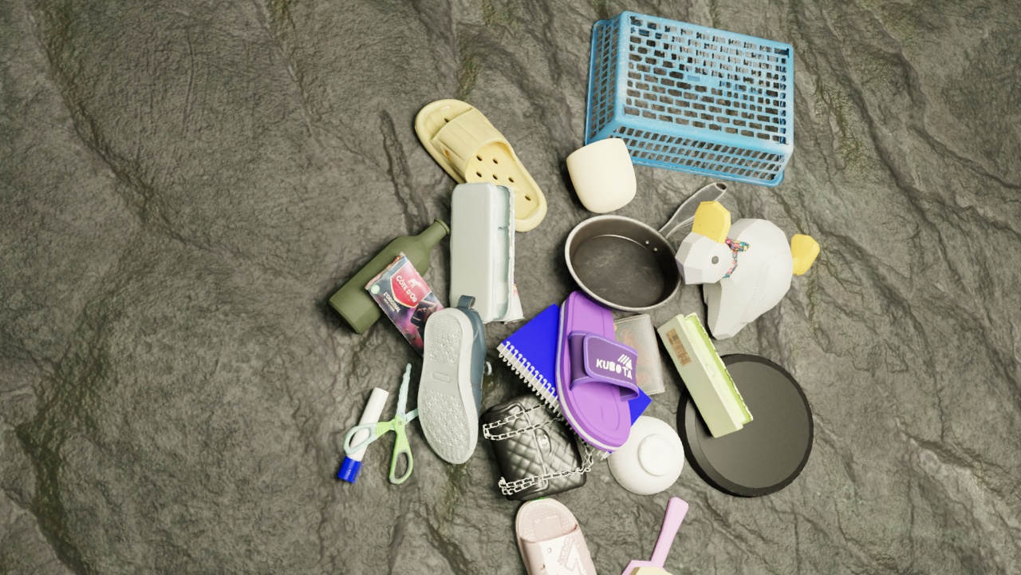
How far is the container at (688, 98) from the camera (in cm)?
123.5
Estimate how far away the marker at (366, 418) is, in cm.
104.1
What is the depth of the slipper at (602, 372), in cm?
103.3
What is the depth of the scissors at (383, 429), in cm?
104.3
